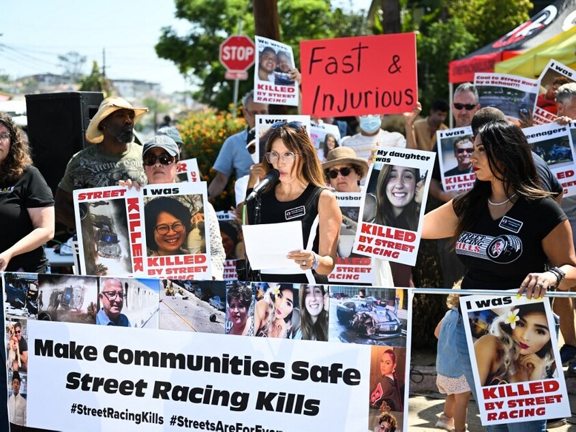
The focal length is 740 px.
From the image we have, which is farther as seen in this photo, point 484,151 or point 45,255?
point 45,255

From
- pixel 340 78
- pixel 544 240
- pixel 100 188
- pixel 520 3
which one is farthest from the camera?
pixel 520 3

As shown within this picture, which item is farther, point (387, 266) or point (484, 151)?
point (387, 266)

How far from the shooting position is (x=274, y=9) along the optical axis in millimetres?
10241

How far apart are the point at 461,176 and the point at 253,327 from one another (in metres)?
2.91

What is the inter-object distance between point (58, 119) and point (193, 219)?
3.61 meters

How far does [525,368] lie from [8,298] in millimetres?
2643

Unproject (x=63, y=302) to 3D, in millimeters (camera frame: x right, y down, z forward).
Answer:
(-1165, 452, 3827)

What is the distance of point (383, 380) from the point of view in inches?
130

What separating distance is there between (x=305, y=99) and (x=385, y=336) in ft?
12.5

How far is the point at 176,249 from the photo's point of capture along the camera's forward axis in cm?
421

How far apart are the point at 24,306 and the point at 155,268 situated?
28.7 inches

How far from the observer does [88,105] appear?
7174 mm

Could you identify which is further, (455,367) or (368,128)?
(368,128)

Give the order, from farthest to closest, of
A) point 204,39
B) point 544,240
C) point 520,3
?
1. point 204,39
2. point 520,3
3. point 544,240

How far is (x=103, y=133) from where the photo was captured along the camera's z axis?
17.2 ft

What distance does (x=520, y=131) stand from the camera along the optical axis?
3450 mm

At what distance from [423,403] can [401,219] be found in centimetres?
197

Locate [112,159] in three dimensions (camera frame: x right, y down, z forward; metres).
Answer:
(-1.22, -0.39, 5.12)

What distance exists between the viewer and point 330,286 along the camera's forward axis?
3.38 meters

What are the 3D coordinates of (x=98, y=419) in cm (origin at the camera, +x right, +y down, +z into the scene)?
(-96, 103, 372)

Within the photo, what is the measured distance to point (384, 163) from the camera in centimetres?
418

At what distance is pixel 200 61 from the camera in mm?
42393
